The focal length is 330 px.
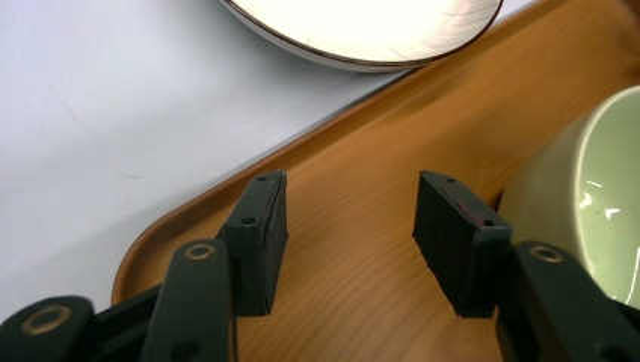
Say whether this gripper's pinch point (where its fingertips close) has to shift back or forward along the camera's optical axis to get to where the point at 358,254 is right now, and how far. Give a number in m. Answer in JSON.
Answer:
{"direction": "forward", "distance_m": 0.077}

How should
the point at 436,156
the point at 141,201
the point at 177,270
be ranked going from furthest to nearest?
the point at 436,156
the point at 141,201
the point at 177,270

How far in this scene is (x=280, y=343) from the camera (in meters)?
0.161

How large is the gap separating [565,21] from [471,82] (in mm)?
135

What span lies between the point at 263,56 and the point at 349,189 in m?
0.101

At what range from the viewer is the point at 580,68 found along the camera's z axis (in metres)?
0.283

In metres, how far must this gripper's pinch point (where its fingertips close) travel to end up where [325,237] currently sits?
0.077

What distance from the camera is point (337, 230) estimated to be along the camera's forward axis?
19.0 cm

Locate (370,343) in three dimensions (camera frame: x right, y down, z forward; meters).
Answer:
(0.027, 0.088, 0.177)

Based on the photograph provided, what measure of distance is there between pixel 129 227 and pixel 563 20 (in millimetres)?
380

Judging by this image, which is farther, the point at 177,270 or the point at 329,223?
the point at 329,223

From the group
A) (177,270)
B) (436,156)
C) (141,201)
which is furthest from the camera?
(436,156)

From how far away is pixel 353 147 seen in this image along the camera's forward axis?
21.0cm

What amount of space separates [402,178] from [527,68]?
0.158 metres

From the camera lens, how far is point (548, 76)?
10.67 inches

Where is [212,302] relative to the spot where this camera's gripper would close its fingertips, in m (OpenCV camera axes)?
(-0.028, 0.013, -0.058)

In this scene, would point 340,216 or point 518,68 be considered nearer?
point 340,216

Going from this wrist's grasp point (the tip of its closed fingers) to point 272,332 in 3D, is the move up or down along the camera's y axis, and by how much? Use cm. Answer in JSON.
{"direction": "down", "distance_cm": 6.7}

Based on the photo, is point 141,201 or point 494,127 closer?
point 141,201

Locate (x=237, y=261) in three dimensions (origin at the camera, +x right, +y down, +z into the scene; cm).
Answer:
(-1.9, 1.8, 7.5)

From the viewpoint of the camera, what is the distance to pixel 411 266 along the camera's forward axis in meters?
0.199

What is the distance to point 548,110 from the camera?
260mm

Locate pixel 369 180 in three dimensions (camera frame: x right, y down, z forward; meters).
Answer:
(0.031, -0.001, 0.206)

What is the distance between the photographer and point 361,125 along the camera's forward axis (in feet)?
0.702

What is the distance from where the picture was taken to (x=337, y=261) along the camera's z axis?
0.185 m

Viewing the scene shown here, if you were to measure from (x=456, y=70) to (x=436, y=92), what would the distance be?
2.9 cm

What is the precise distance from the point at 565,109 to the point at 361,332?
243 millimetres
